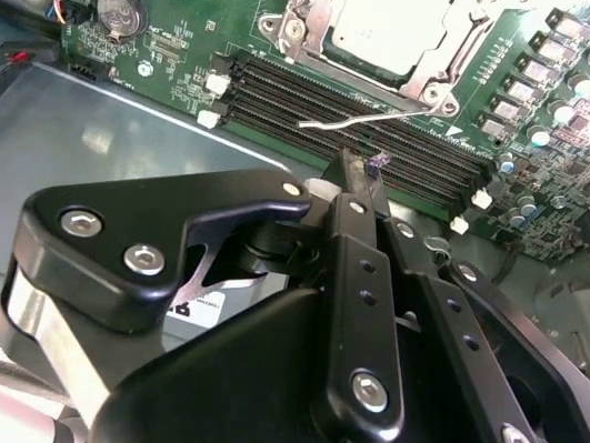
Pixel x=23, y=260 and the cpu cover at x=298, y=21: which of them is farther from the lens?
The cpu cover at x=298, y=21, by depth.
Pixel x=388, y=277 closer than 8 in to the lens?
Yes
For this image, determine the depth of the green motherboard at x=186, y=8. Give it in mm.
Roughly 201 mm from the viewpoint.
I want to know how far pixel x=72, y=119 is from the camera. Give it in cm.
Somewhere near 21.0 cm.
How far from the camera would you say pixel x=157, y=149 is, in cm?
Somewhere near 21.7 cm.
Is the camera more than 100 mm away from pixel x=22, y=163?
Yes
